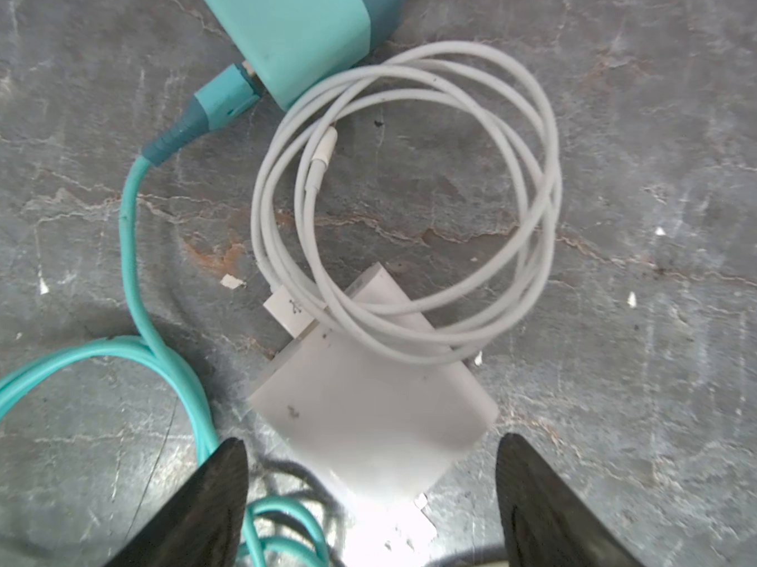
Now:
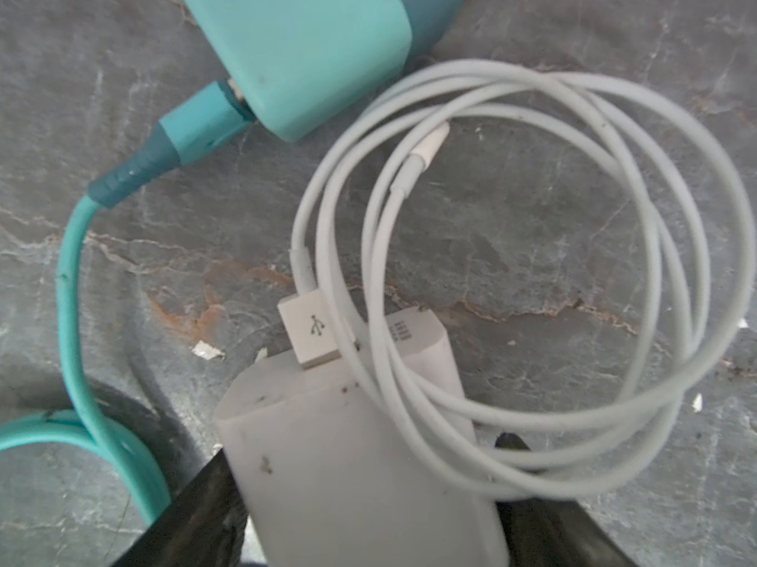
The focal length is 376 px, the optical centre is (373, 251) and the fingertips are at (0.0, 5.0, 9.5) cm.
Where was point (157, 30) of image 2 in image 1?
[184, 37]
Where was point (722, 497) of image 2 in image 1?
[663, 380]
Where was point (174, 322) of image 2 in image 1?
[205, 260]
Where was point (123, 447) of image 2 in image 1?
[171, 359]
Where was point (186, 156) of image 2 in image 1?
[213, 121]
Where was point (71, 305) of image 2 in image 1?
[131, 240]
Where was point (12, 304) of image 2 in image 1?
[79, 254]
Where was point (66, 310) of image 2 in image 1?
[127, 244]
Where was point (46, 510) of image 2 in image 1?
[108, 423]
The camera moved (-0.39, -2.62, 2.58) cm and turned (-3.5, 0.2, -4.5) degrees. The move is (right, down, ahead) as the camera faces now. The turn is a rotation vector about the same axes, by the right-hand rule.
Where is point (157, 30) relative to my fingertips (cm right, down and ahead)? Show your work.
Same point in image 1: (184, 37)
Lens distortion: small, but non-square pixels can throw off triangulation
Estimated depth ≈ 8.9 cm
Right of the camera ≈ -5.2 cm
Down from the camera ≈ -4.9 cm
Offset = (right, down, depth) - fingertips = (-5.2, -4.9, 8.9) - (0.0, 5.0, 9.5) = (-5.2, -9.9, -0.6) cm
Is that point where the fingertips would close? no
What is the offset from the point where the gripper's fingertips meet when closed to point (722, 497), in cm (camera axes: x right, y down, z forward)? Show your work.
Same point in image 1: (663, 380)
Lens distortion: small
With the camera's turn undone = (663, 380) rotated by (3.5, -0.2, 4.5) degrees = (645, 376)
Shift in y = 376 - 497 = -121 px
Pixels from centre = 376 - 251 = 125 px
Depth = (focal length × move down - pixels from centre × move ahead) / shift = (376 × (-2.62) - 125 × 2.58) / (-121) = (-985.12 - 322.5) / (-121) = -1307.62 / (-121) = 10.8 cm
Right of the camera ≈ 10.0 cm
Down from the camera ≈ 6.7 cm
Offset = (right, down, depth) - fingertips = (10.0, 6.7, 10.8) - (0.0, 5.0, 9.5) = (10.0, 1.7, 1.3) cm
Is that point where the fingertips would close? no
